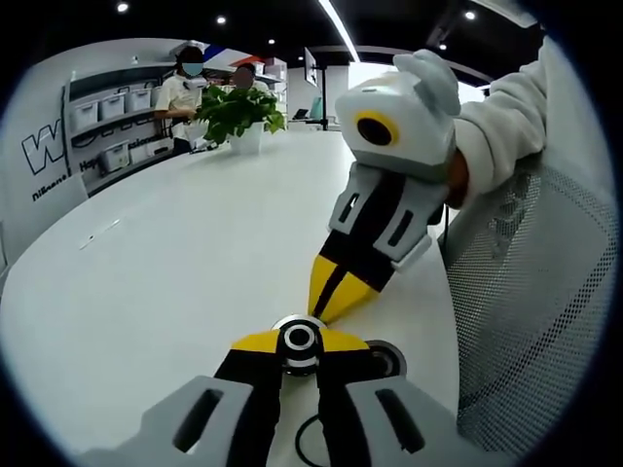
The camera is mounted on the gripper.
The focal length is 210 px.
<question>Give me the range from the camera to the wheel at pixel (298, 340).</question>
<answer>0.119m.</answer>
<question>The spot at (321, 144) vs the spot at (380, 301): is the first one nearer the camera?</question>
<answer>No.</answer>
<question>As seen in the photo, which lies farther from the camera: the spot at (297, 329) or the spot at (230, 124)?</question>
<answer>The spot at (230, 124).</answer>
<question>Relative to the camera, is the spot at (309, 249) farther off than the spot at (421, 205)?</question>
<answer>Yes.</answer>
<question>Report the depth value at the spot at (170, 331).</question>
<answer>0.135m.</answer>
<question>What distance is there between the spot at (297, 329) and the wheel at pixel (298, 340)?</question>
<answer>0.007m.</answer>
